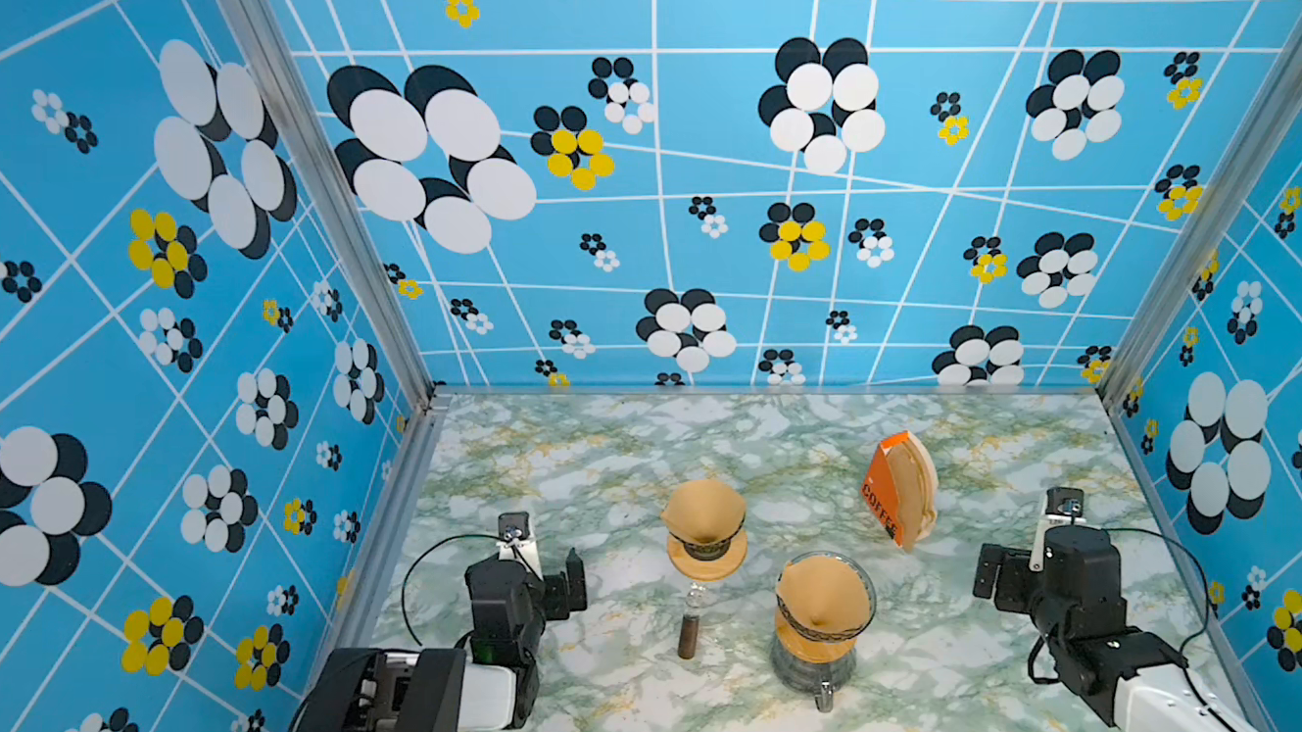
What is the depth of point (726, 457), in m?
1.140
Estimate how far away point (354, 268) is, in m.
1.043
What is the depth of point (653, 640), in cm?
94.8
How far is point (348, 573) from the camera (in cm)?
105.5
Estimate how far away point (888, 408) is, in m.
1.209
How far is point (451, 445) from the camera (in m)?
1.157
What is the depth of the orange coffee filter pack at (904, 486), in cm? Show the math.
Physical span ≈ 14.6 cm
Edge pixels: (881, 439), (927, 532)
Span in the image = sqrt((927 - 881)^2 + (532 - 439)^2) = 104 px
Focal length ≈ 720 px
Depth = focal length * physical span / span in the image = 720 * 14.6 / 104 = 101.1 cm
